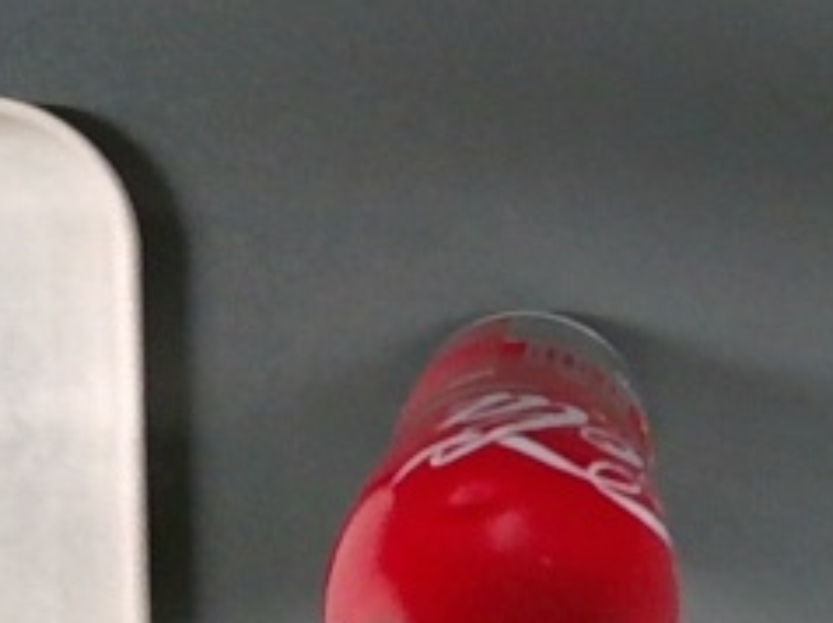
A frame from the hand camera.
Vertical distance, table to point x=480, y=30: 0 cm
